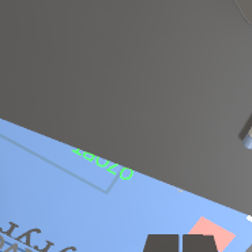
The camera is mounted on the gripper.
Please verify whether the lens is less than 0.7 m from the point at [195, 210]. Return JSON.

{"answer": true}

How far is the point at [46, 168] from where the picture was taken (m)? Return JSON.

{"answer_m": 0.472}

Based on this photo, what's the distance between the point at [145, 87] and the point at [195, 210] (m)? Return JSON.

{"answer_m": 0.129}

Next, the distance between the point at [218, 56] and the point at [46, 168]. (in m) Return JSON.

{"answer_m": 0.186}

Depth of the point at [218, 56] from the viewer (m)? Return JSON.

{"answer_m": 0.406}

How far away from the viewer does the point at [183, 198] sit (m)? Return JSON.

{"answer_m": 0.466}

Tell me how far into the scene the point at [153, 180] sits, measured from the camera. (in m) Return JSON.

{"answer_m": 0.462}

how far is the point at [135, 82] from the point at [183, 198] in real life
(in m) Return JSON.

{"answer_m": 0.119}

